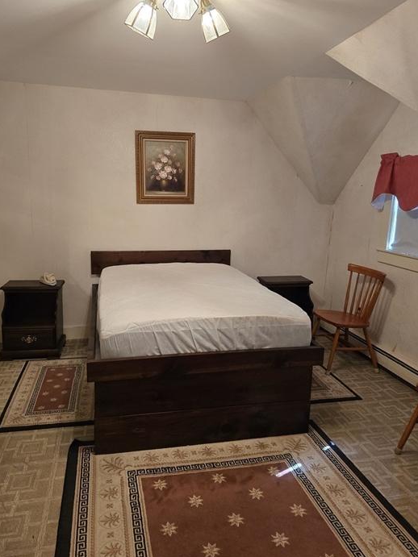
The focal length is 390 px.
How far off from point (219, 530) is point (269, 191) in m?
3.12

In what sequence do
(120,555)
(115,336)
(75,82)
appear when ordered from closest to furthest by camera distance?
(120,555) < (115,336) < (75,82)

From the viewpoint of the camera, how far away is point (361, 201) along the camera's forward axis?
374 cm

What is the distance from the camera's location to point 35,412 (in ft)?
8.32

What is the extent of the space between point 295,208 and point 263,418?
247cm

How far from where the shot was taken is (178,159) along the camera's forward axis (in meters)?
3.76

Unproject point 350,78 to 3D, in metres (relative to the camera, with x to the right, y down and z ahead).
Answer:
(1.07, -1.51, 2.95)

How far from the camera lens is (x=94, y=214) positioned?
3.67 metres

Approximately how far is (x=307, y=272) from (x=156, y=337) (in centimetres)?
262

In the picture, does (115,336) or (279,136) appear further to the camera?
(279,136)

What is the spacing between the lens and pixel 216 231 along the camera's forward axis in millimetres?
4004

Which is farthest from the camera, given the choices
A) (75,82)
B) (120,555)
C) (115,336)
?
(75,82)

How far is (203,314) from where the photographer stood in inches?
88.5

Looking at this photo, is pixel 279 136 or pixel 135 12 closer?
pixel 135 12

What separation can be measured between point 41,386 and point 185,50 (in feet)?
8.31

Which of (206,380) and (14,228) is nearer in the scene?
(206,380)

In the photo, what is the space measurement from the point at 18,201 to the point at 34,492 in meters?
2.52

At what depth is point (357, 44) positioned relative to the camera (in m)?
2.28

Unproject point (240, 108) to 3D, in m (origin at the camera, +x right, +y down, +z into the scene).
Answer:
(0.30, -1.66, 3.81)

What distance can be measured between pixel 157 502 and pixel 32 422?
1.04m

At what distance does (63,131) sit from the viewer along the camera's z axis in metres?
3.47

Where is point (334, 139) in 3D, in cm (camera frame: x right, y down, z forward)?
(110, -122, 344)

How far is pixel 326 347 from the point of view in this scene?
3810 millimetres
